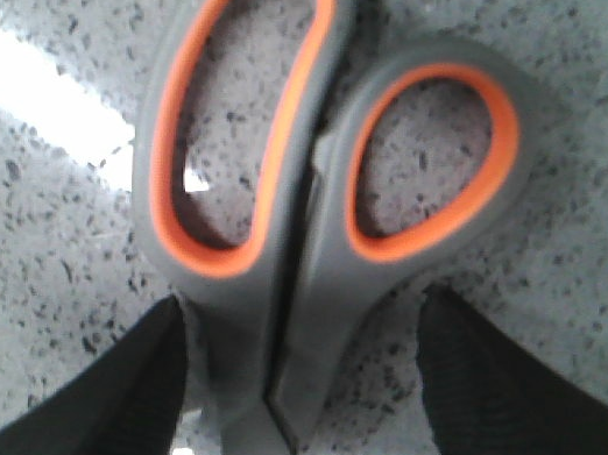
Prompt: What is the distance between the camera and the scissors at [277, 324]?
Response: 4.8 inches

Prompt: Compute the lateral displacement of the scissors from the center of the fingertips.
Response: left: 0.3 inches

